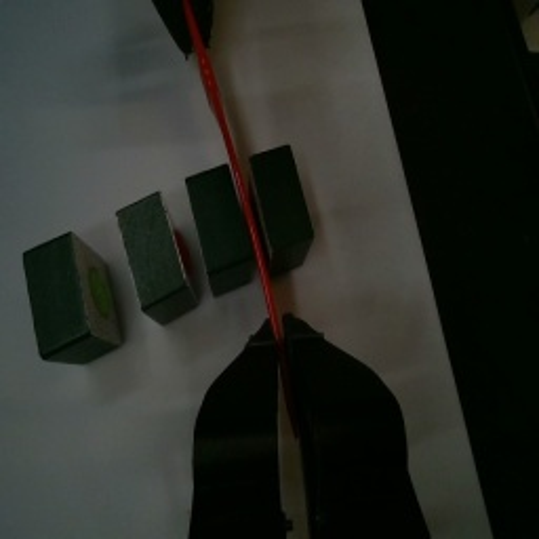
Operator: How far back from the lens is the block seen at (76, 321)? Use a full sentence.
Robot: The scene depth at the block seen at (76, 321) is 12.7 cm.
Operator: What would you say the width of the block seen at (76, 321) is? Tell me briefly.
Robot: The block seen at (76, 321) is approximately 3.2 cm in width.
